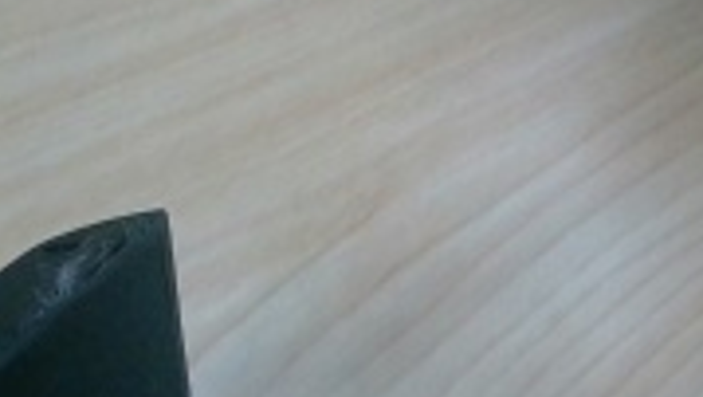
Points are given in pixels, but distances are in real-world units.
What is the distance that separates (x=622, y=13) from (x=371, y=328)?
0.103 metres

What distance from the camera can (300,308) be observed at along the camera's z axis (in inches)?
6.68

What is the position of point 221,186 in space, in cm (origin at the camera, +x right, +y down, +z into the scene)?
(-2.6, -0.2, 18.8)

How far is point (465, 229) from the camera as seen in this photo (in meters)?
0.176

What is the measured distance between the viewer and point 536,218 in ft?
0.574

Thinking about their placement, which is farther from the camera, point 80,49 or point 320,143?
point 80,49

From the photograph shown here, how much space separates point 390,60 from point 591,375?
89 mm

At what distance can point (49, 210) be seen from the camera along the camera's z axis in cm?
18.9

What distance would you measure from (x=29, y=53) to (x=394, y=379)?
4.69 inches

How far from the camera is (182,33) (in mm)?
214

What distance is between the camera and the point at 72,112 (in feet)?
0.668

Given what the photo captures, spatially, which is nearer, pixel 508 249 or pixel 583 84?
pixel 508 249

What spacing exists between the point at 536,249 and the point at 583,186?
1.9cm

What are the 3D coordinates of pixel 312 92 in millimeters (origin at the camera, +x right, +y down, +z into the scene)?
(-8, -24, 200)

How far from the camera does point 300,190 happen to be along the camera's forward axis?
0.185 m

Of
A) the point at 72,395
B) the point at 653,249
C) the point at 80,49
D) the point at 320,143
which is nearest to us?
the point at 72,395

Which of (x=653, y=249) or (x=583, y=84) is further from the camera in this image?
(x=583, y=84)

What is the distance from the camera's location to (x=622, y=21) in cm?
20.4

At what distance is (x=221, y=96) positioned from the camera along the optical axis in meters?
0.202

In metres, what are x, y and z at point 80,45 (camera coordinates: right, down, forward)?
(-0.062, -0.036, 0.215)

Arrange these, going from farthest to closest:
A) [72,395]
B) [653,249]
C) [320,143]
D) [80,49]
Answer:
1. [80,49]
2. [320,143]
3. [653,249]
4. [72,395]

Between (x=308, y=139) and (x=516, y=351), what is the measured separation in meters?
0.067
